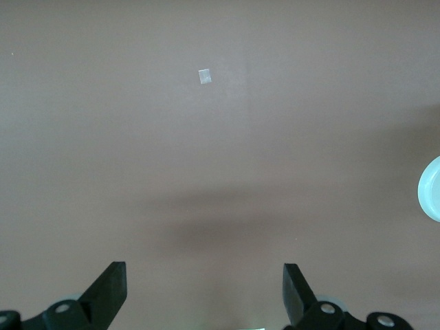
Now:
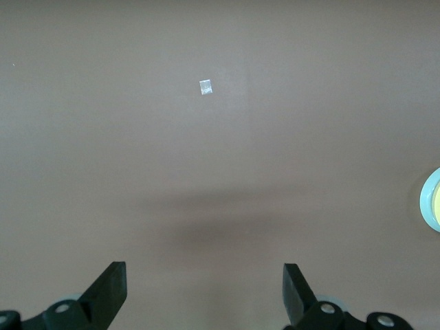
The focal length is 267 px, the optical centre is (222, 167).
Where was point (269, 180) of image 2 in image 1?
[268, 169]
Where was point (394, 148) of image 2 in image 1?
[392, 137]
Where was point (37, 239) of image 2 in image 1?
[38, 229]
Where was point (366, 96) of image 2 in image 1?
[365, 85]
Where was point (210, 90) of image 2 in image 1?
[209, 79]
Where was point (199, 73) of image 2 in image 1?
[198, 63]
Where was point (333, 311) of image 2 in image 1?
on the gripper
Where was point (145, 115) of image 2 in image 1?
[144, 104]
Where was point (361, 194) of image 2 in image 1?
[359, 184]
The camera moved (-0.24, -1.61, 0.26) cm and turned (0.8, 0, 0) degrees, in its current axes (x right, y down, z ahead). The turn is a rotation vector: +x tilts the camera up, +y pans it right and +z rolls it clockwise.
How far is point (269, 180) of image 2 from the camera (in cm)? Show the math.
Same point in image 1: (268, 169)
Lens distortion: small
Corrected for the turn = (268, 169) rotated by (-0.8, 0, 0) degrees = (268, 173)
Parallax in y = 173 − 180 = -7 px, too small to triangulate
Depth by eye ≈ 62.3 cm
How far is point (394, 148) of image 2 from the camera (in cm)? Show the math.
Same point in image 1: (392, 137)
Lens distortion: small
Corrected for the turn = (392, 137) rotated by (-0.8, 0, 0) degrees = (392, 141)
Parallax in y = 141 − 148 = -7 px, too small to triangulate
Depth by eye ≈ 61.4 cm
